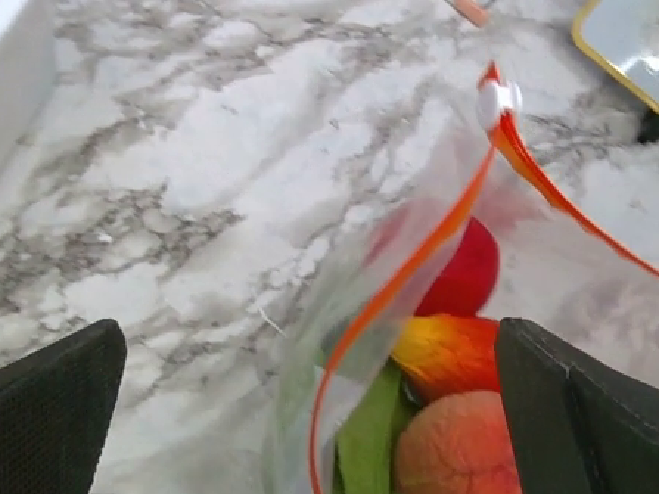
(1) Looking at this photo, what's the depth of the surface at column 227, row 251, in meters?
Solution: It's 0.433 m away.
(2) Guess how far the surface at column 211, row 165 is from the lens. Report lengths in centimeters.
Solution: Maybe 45.1 cm.
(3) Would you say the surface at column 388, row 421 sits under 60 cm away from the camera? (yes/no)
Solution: Yes
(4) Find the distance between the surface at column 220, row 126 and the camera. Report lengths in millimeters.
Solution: Around 462 mm.
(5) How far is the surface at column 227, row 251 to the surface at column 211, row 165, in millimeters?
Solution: About 64 mm, straight-line.
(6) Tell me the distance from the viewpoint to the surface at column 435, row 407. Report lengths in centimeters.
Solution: Depth: 27.2 cm.
